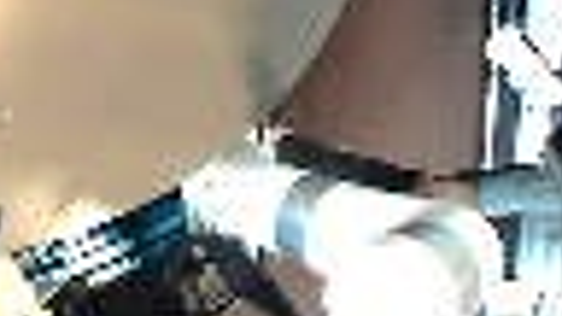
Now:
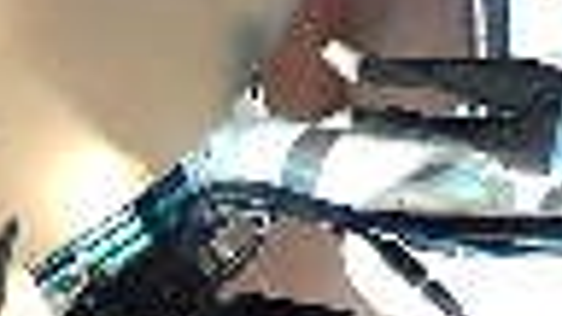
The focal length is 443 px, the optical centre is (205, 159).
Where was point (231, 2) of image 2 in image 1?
[250, 46]
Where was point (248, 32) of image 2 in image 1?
[263, 76]
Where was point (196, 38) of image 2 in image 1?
[213, 71]
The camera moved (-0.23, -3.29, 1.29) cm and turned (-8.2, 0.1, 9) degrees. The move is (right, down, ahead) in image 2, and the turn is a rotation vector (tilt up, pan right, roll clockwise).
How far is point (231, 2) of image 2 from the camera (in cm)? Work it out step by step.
Match in image 1: (250, 46)
Lens distortion: small
Without the rotation = (250, 46) rotated by (8.2, -0.1, -9) degrees = (227, -30)
Disparity in y = -30 - 2 = -32 px
Pixels from centre = -30 - 159 = -189 px
Depth = (focal length * move down - pixels from centre * move ahead) / disparity = (443 * (-3.29) - (-189) * 1.29) / (-32) = (-1457.47 - (-243.81)) / (-32) = -1213.66 / (-32) = 37.9 cm
